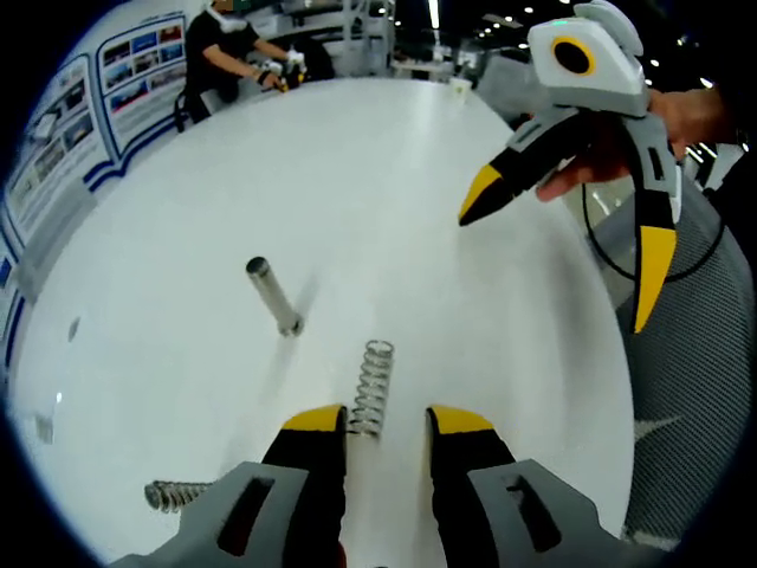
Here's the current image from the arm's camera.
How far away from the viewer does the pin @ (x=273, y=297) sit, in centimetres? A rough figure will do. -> 12 cm
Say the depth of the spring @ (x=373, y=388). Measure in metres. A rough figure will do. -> 0.13 m
